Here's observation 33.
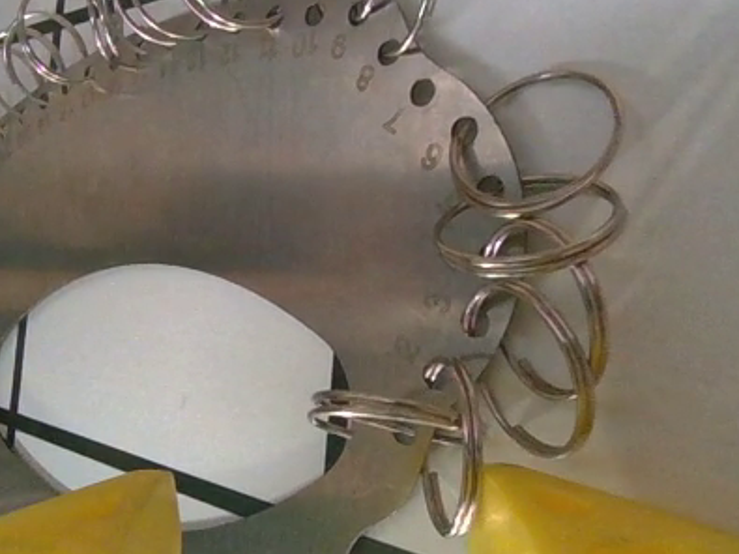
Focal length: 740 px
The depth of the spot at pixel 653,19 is 9.5 centimeters.
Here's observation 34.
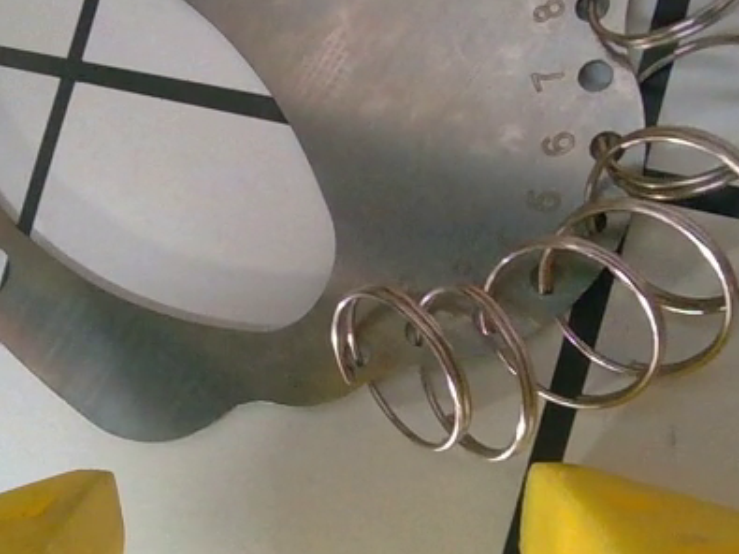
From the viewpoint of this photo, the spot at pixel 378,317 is 10.6 centimeters away.
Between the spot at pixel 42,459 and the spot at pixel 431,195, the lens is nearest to the spot at pixel 431,195.
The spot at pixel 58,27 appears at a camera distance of 13.6 centimeters.
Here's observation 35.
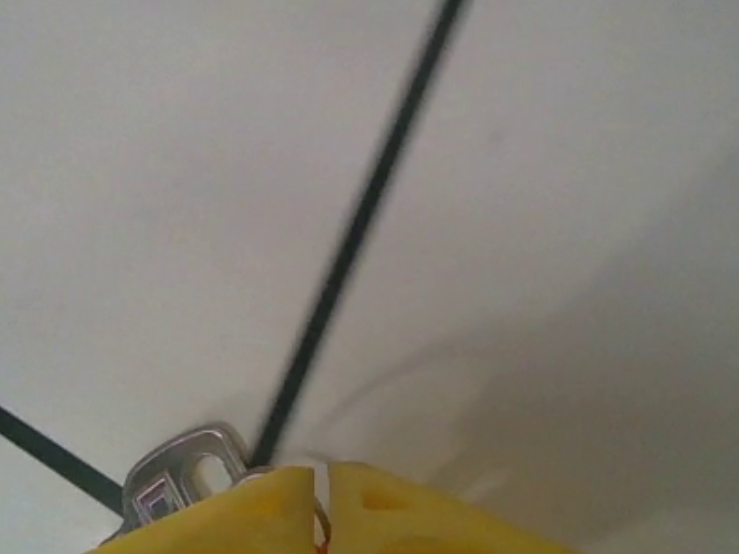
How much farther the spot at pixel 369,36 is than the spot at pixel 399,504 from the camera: 2.7 centimeters.
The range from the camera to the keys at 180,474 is 10.8 centimeters.
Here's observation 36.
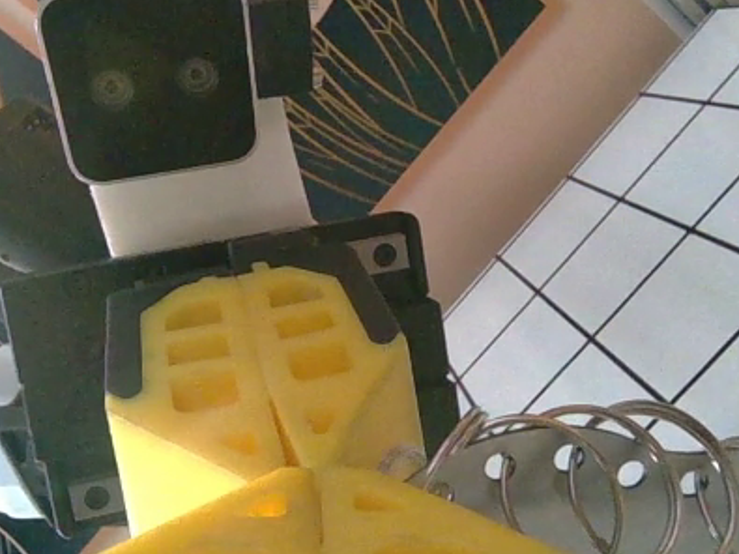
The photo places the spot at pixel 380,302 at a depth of 13.8 centimeters.
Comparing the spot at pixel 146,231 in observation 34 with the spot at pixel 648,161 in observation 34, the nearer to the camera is the spot at pixel 648,161 in observation 34.
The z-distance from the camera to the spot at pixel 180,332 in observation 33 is 14.2 centimeters.
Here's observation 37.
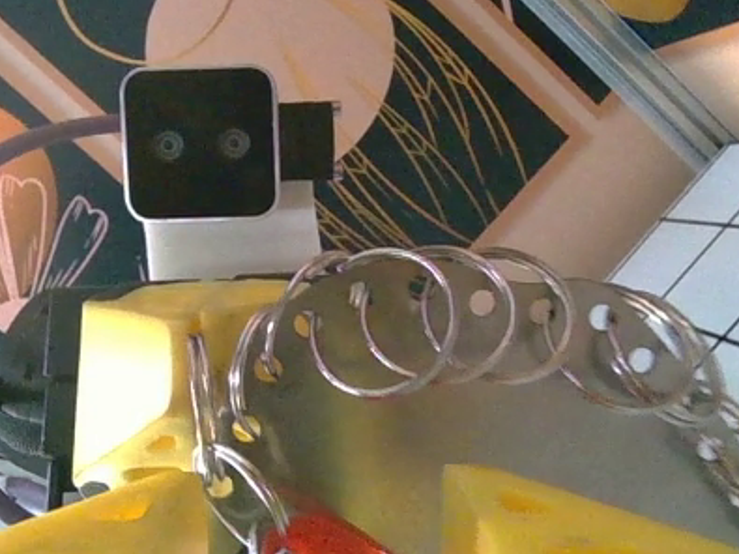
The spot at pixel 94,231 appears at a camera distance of 73.1 centimeters.
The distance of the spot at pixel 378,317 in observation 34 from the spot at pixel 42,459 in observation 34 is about 6.8 centimeters.
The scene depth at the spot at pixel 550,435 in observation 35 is 9.5 centimeters.
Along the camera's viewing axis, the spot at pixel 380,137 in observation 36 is 73.9 centimeters out.
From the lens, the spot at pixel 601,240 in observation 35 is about 9.6 centimeters away.
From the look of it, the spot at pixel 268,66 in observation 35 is 11.3 centimeters from the camera.
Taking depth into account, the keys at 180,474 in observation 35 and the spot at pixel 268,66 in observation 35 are 6.3 centimeters apart.
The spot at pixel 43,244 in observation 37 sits 72.4 centimeters from the camera.
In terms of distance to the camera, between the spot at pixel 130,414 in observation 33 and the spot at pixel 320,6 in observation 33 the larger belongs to the spot at pixel 130,414 in observation 33.
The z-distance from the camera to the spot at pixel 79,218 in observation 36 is 22.7 centimeters.
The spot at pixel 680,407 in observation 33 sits 9.0 centimeters from the camera.
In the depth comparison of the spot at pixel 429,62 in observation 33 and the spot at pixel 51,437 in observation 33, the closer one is the spot at pixel 429,62 in observation 33.
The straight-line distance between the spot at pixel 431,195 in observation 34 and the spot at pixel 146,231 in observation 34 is 5.0 centimeters.
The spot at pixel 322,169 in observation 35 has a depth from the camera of 10.8 centimeters.
